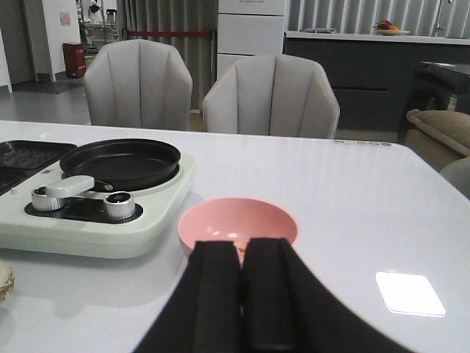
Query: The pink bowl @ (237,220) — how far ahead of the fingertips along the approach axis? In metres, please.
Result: 0.293 m.
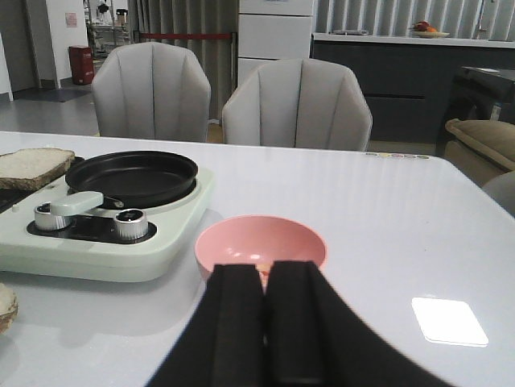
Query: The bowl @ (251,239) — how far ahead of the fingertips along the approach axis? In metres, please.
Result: 0.292 m.
